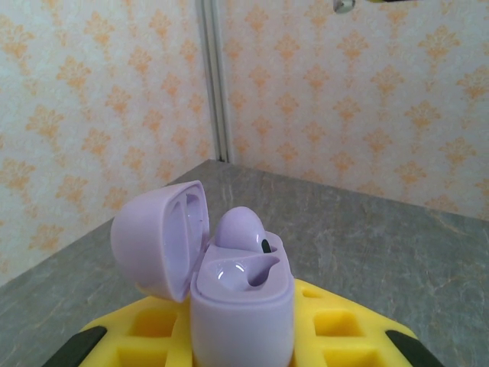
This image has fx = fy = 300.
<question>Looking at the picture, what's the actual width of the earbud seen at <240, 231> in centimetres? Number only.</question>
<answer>1.2</answer>
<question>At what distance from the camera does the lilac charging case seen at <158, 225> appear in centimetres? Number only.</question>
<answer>5.6</answer>
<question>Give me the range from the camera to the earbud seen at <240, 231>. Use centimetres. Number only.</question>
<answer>7.6</answer>
